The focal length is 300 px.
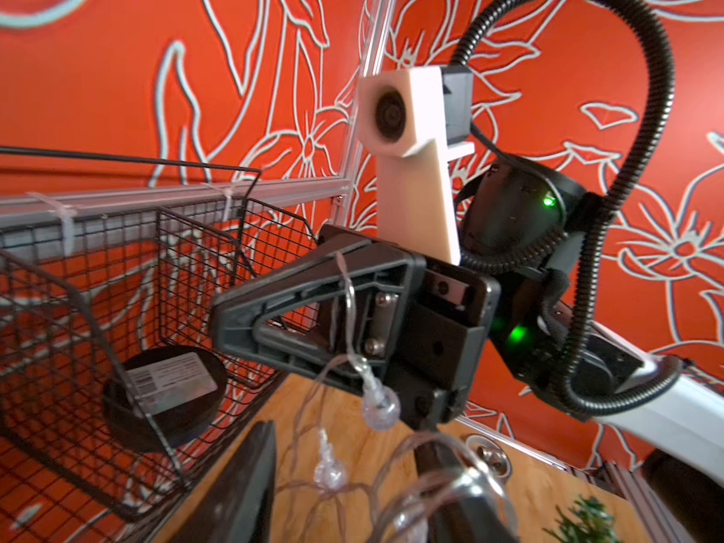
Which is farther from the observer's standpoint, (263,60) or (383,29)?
(383,29)

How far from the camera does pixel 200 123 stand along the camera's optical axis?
288 mm

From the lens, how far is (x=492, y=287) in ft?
0.435

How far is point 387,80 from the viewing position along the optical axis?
121 mm

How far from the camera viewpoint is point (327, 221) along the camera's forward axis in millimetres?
707

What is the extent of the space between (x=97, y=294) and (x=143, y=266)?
0.043 meters

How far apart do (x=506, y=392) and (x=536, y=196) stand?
677 mm

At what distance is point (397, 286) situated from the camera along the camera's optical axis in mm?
132

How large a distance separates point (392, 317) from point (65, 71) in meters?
0.246

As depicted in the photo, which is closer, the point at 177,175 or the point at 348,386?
the point at 348,386

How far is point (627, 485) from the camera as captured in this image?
669mm

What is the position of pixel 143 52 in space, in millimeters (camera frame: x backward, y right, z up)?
(-218, -166, 155)

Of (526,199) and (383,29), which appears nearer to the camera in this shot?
(526,199)

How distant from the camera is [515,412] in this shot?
29.44 inches

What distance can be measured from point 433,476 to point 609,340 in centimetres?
21.5

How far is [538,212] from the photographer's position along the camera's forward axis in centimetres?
18.6

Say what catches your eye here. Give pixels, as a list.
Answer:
- lights (379,406)

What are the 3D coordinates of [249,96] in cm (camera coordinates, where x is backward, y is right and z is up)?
(-33.9, -13.0, 18.9)
